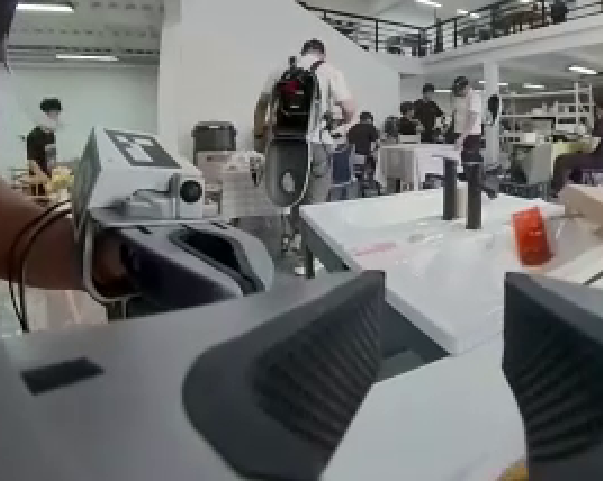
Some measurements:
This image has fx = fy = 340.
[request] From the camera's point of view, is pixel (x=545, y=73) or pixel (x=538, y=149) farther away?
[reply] Pixel (x=545, y=73).
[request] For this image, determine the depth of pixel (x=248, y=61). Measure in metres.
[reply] 4.48 m.
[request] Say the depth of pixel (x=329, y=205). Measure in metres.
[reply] 1.19 m.
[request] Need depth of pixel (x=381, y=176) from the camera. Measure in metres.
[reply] 4.17 m.
